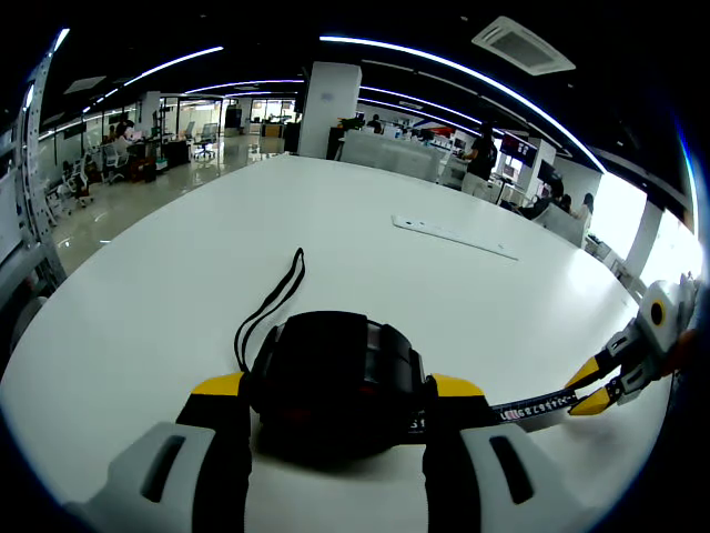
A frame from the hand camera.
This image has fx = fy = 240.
depth reading for the spot at pixel (185, 355): 14 centimetres.
proximity winner the spot at pixel (363, 267) vs the spot at pixel (472, 172): The spot at pixel (363, 267).
viewer distance to the spot at pixel (247, 107): 460 centimetres.
farther one between the spot at pixel (219, 221) and the spot at pixel (533, 315): The spot at pixel (219, 221).
